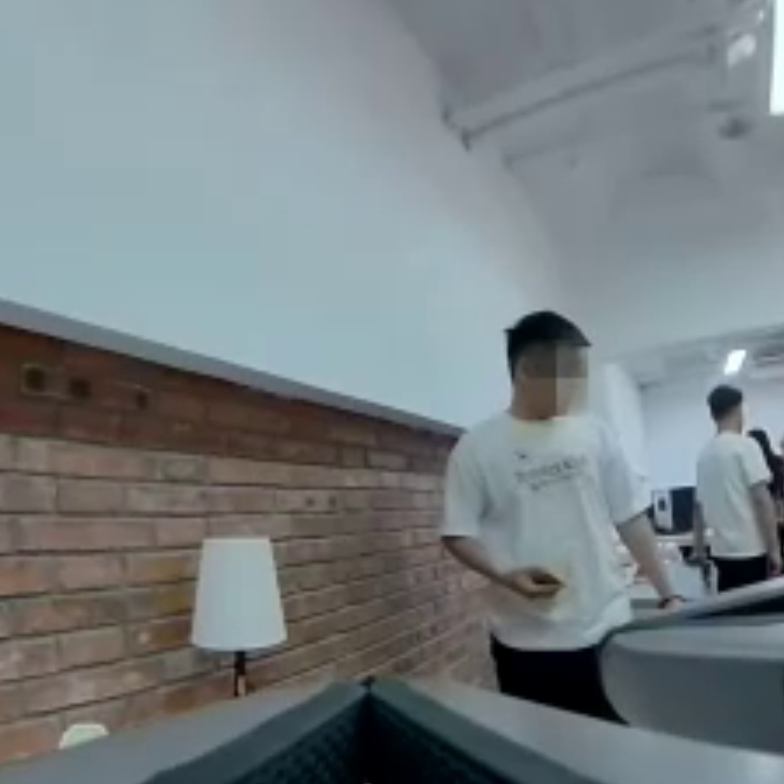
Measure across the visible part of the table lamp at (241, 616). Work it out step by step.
True span ≈ 14.5 cm
Edge pixels: (194, 616), (285, 616)
Span in the image = 285 - 194 = 91 px
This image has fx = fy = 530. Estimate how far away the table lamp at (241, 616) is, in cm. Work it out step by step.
Distance = focal length · true span / span in the image = 530 · 14.5 / 91 = 84.5 cm
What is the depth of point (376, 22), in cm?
159.3
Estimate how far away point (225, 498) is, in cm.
99.8
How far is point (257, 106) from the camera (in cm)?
99.4
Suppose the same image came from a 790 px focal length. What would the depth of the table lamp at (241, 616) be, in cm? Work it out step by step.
Distance = focal length · true span / span in the image = 790 · 14.5 / 91 = 125.9 cm
